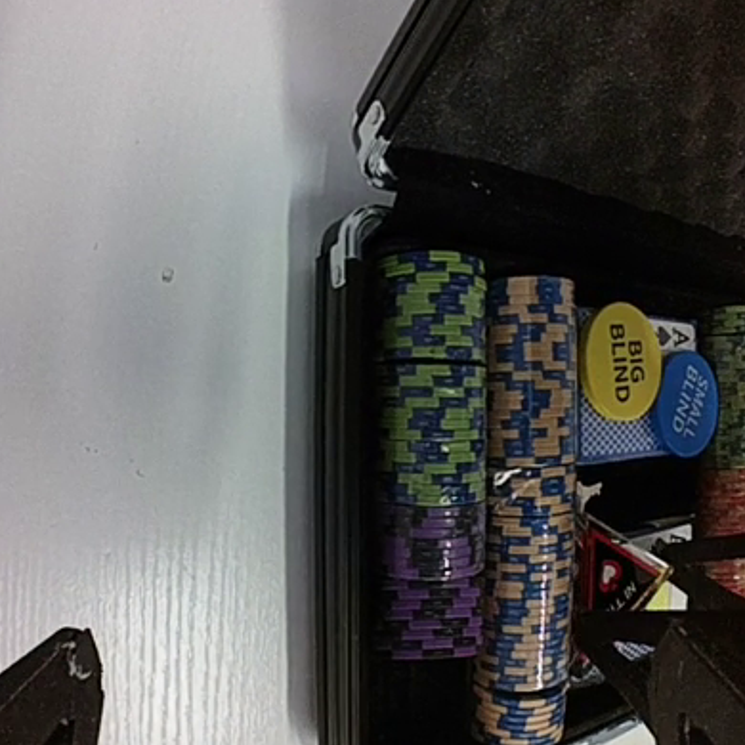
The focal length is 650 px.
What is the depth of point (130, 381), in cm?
19.8
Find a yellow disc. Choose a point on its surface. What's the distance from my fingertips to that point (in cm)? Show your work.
Where the fingertips would meet: pixel (377, 676), depth ~ 9.3 cm
Yellow disc: pixel (619, 361), depth ~ 25.9 cm
Ahead = object depth - fingertip depth = 25.9 - 9.3 = 16.6 cm
Right of the fingertips ~ 10.1 cm
Down from the fingertips ~ -4.4 cm
Straight-line distance = sqrt(ahead**2 + right**2 + down**2) = sqrt(16.6**2 + 10.1**2 + (-4.4)**2) = 19.9 cm
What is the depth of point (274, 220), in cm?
22.7
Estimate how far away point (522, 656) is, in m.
0.211
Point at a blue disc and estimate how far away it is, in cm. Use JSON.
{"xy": [688, 404], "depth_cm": 28.0}
